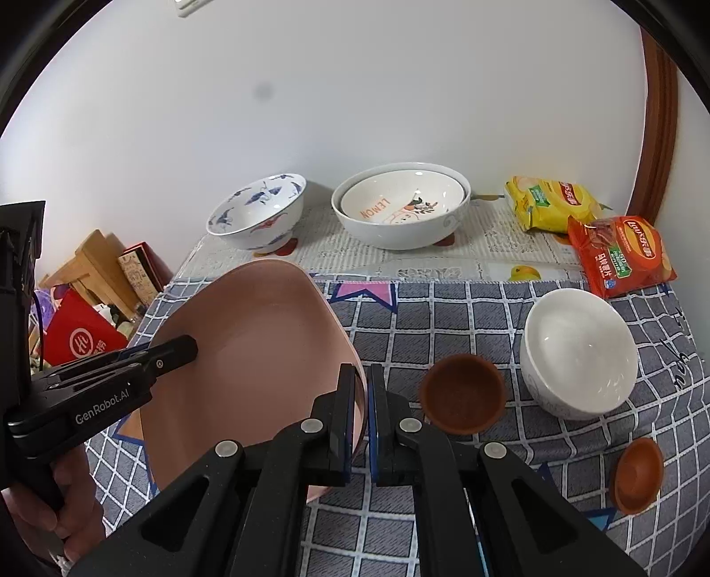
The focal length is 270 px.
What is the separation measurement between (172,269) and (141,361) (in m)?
0.750

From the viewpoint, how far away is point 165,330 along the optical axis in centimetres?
15.1

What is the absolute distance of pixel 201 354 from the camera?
0.161 m

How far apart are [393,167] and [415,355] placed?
320mm

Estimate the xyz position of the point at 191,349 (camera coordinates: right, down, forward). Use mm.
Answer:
(-113, 31, 156)

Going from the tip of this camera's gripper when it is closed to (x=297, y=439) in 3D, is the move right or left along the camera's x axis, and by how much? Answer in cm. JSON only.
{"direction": "left", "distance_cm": 1.9}

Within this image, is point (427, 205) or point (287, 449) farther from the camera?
point (427, 205)

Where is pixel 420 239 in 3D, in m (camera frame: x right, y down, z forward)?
(0.071, -0.077, 0.318)

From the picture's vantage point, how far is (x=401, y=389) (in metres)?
0.242

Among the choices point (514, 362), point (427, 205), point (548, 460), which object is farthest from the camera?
point (427, 205)

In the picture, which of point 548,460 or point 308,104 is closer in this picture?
point 548,460

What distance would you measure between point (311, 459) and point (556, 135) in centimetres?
54.6

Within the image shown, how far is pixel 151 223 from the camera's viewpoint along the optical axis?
56.4 cm

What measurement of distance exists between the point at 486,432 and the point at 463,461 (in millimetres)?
164

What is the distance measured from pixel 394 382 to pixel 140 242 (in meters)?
0.828

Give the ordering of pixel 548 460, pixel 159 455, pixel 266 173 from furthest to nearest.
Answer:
pixel 266 173 > pixel 548 460 > pixel 159 455

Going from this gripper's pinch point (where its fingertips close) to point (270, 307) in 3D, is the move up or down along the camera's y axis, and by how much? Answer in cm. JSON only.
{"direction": "up", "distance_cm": 3.3}

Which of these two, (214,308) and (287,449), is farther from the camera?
(214,308)

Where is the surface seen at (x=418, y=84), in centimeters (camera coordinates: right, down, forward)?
(8.9, -33.5, 31.5)

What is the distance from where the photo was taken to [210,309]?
163mm

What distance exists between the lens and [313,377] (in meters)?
0.138

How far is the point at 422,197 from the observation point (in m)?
0.415

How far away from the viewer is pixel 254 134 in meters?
0.402

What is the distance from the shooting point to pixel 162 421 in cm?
12.8

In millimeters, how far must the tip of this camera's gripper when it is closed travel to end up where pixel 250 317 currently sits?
85

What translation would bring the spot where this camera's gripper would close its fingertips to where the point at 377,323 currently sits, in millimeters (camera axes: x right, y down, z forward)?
(17, -15, 165)

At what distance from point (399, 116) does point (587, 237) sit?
0.330 meters
